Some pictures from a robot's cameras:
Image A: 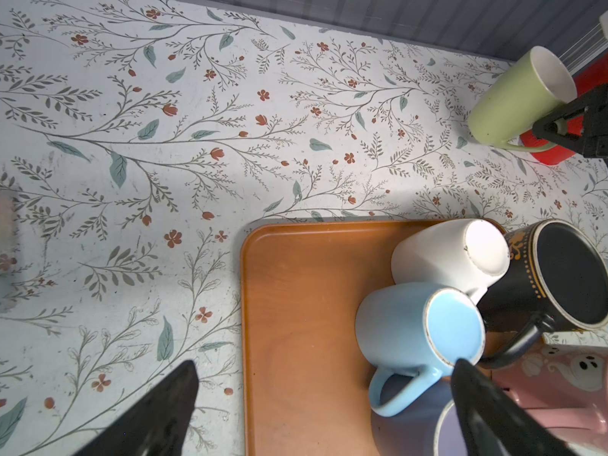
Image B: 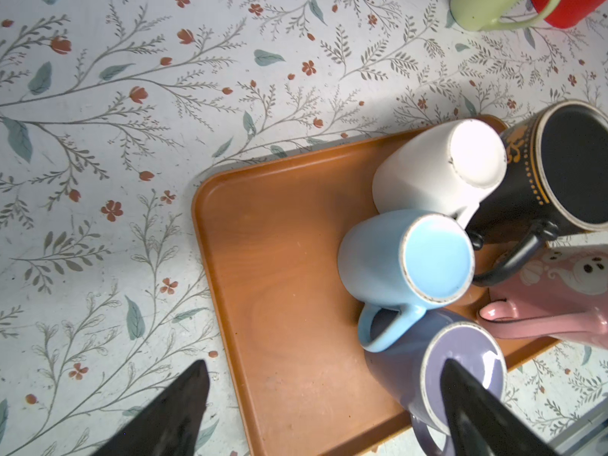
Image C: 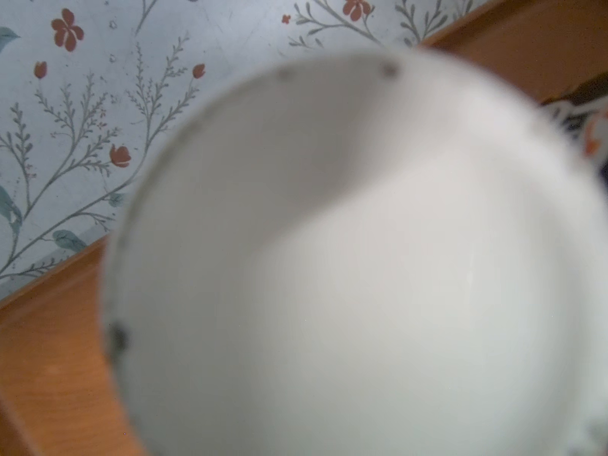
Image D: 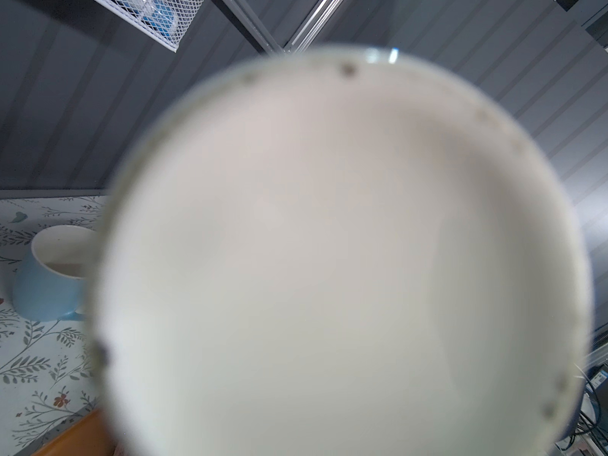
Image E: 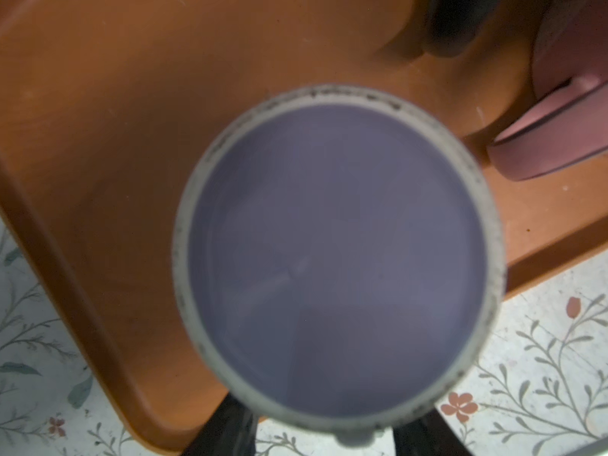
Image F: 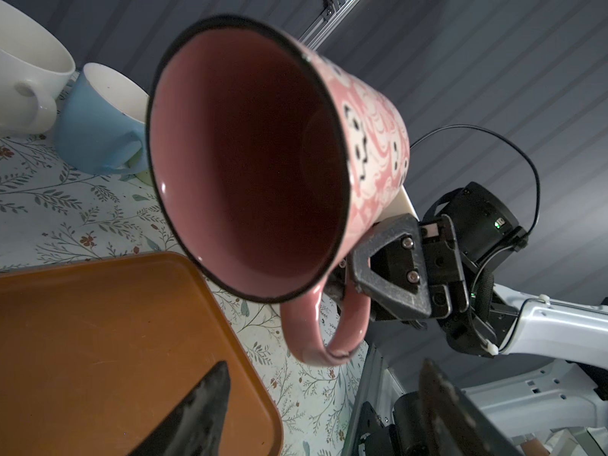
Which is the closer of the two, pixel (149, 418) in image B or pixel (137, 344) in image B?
Pixel (149, 418) in image B

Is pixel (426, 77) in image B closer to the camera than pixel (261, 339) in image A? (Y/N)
N

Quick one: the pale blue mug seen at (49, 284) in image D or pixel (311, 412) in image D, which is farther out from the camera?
The pale blue mug seen at (49, 284) in image D

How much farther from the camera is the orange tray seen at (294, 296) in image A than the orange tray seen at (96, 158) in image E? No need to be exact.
11 cm

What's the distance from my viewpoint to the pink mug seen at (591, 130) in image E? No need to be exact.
About 7 cm

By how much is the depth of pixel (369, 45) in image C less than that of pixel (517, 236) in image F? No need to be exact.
10 cm

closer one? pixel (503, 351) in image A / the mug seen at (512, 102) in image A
Pixel (503, 351) in image A

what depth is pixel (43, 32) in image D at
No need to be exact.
About 36 cm

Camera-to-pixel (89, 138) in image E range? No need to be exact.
About 16 cm

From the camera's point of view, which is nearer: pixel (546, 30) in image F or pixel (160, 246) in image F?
Pixel (160, 246) in image F

